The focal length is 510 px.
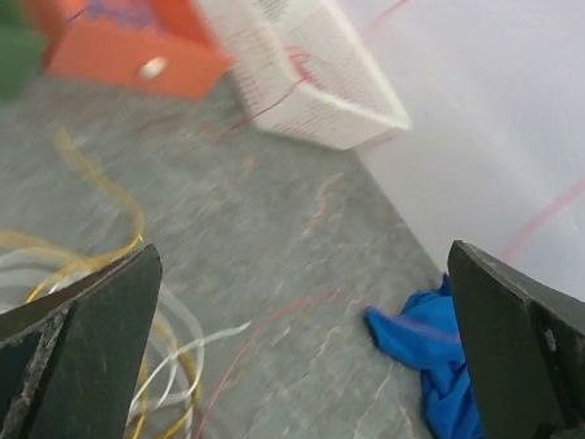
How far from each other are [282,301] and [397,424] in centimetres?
16.2

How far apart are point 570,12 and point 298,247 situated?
0.489 meters

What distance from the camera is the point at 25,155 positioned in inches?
15.21

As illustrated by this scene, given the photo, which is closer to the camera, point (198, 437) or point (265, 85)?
point (198, 437)

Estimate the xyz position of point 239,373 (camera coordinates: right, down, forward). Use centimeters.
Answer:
(-4.1, 12.0, 40.1)

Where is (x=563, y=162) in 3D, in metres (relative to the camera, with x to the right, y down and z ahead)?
(0.374, -0.079, 0.679)

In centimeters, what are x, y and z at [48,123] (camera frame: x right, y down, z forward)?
(-20.1, -8.0, 41.9)

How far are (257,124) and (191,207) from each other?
198 millimetres

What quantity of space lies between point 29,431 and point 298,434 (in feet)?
1.156

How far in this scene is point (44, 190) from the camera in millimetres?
380

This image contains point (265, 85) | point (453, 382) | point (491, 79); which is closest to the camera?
point (453, 382)

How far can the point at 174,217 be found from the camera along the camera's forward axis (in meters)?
0.454

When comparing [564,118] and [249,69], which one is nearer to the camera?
[249,69]

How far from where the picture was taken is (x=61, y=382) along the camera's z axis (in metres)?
0.092

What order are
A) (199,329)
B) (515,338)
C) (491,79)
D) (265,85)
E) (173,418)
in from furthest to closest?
(491,79) → (265,85) → (199,329) → (173,418) → (515,338)

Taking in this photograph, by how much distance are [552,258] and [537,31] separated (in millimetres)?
319

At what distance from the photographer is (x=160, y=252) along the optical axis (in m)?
0.419

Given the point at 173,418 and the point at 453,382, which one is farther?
the point at 453,382

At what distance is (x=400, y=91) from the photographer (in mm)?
797

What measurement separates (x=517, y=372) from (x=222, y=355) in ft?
1.062

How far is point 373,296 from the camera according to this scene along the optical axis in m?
0.594

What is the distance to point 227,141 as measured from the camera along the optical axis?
1.907ft

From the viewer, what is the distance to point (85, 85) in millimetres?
475
